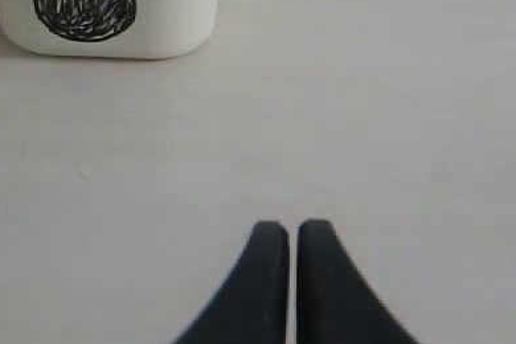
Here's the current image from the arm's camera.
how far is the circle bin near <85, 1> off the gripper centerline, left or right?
Left by 14.1 cm
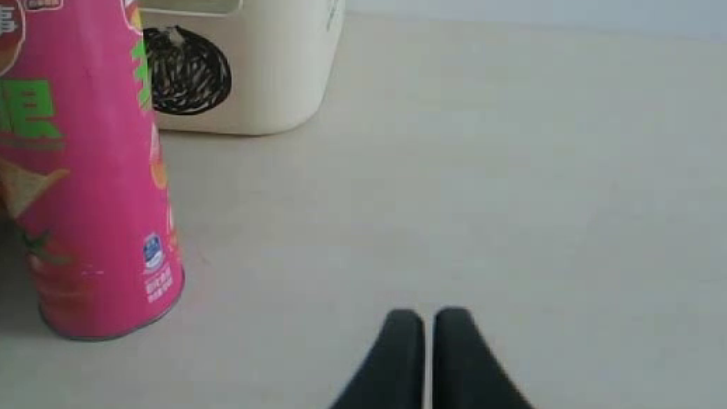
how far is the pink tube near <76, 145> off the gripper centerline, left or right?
Left by 13.6 cm
